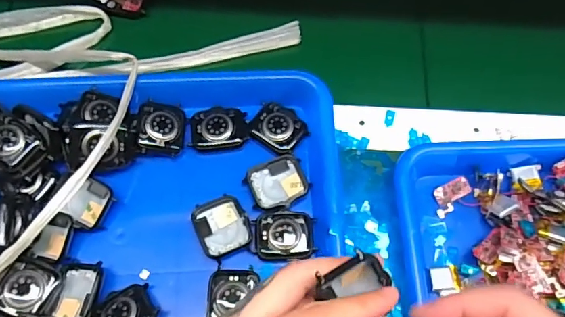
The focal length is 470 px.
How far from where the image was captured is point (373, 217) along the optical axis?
1.179ft

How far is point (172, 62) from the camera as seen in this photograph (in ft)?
1.380

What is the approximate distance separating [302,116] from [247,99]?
0.049 meters

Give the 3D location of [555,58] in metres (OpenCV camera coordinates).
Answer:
(0.275, -0.101, 0.468)

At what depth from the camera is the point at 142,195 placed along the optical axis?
36.9 cm

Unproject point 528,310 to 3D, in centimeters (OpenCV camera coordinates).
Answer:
(11.1, 6.8, 20.3)

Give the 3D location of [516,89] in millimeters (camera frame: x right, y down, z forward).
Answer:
(252, -74, 498)

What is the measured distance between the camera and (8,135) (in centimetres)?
34.9

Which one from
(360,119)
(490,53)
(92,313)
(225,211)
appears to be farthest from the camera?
(490,53)

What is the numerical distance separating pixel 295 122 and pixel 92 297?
19.9 centimetres

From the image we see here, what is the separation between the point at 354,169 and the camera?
38.1 cm

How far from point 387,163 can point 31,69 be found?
0.308 meters

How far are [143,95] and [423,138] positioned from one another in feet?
0.767

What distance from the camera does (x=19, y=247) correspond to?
0.308 metres

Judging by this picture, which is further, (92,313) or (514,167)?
(514,167)

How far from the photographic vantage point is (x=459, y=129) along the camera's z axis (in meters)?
0.397

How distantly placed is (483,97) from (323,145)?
10.10 inches

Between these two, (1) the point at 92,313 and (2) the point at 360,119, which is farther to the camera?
(2) the point at 360,119

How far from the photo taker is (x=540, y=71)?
0.479 metres

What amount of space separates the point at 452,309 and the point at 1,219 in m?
0.300

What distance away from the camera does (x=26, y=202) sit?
34.1 centimetres

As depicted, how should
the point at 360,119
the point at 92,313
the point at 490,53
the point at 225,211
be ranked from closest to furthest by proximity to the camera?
the point at 92,313 < the point at 225,211 < the point at 360,119 < the point at 490,53

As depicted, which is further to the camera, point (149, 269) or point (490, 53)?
point (490, 53)
